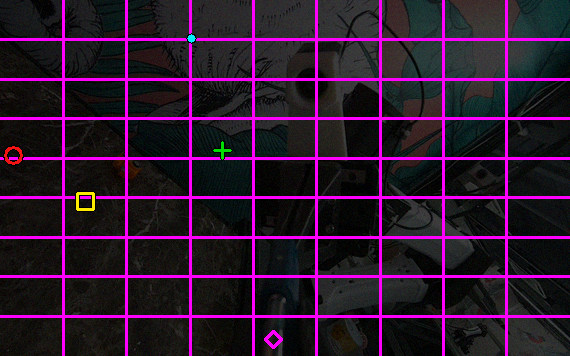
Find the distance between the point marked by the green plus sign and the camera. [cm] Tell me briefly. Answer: Maybe 61.9 cm.
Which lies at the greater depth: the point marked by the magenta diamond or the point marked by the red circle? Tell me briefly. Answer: Looks like the point marked by the red circle.
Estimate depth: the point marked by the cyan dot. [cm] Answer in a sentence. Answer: The depth is 50.9 cm.
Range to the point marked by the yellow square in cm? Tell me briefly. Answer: Maybe 35.0 cm.
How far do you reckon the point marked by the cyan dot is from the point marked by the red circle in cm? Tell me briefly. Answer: Around 36.1 cm.
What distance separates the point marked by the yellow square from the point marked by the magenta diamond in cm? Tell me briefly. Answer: approx 40.6 cm
